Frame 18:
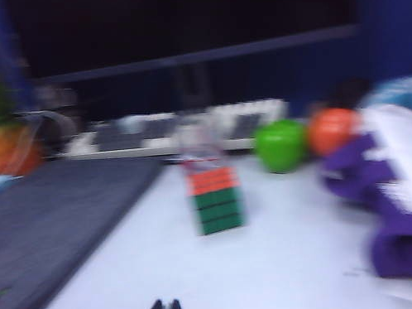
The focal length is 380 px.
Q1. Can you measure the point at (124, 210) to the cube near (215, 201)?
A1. 17.0 cm

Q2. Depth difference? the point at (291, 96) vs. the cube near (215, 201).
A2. 31.2 cm

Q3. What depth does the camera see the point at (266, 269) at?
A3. 38.8 cm

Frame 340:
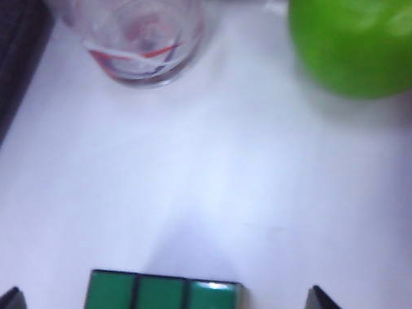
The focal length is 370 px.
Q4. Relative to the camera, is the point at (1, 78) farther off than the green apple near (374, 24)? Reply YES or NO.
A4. YES

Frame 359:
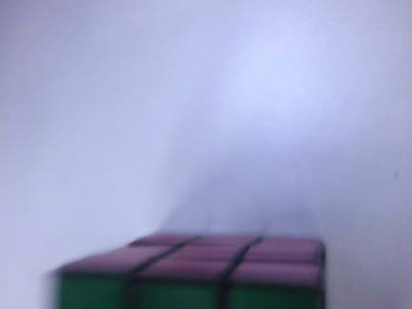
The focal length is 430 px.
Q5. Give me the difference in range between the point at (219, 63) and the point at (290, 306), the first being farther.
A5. 7.2 cm

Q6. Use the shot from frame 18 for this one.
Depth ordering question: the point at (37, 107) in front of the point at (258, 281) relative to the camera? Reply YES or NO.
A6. NO

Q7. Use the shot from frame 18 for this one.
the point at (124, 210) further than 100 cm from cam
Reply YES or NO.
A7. NO

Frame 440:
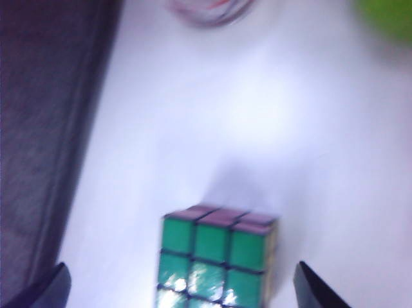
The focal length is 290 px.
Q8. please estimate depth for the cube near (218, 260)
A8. 15.3 cm

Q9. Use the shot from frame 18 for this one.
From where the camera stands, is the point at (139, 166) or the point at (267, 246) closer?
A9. the point at (267, 246)

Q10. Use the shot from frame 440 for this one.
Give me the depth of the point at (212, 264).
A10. 15.4 cm

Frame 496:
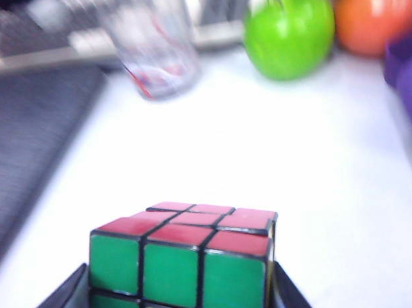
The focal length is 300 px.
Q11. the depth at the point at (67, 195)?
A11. 26.0 cm

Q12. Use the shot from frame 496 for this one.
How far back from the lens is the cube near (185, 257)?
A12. 9.0 cm

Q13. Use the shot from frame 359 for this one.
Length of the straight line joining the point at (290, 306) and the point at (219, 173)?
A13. 7.3 cm

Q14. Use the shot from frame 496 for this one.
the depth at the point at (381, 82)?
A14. 27.2 cm

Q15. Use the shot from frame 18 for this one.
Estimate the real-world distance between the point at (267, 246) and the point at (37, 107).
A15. 65.4 cm

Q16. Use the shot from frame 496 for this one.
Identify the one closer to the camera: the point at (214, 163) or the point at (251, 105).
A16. the point at (214, 163)

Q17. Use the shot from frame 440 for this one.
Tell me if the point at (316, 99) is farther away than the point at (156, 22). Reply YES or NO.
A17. NO

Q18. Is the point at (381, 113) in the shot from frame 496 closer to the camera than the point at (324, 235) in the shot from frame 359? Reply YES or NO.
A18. NO

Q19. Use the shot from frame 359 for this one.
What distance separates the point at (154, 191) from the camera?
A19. 15.2 cm

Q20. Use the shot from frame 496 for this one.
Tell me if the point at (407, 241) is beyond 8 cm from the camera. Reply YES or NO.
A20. YES

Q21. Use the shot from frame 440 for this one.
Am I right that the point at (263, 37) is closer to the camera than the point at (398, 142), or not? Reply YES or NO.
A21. NO

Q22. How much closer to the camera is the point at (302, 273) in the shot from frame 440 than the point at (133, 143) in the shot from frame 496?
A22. 19.5 cm

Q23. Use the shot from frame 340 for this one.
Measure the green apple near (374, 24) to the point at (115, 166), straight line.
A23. 15.4 cm

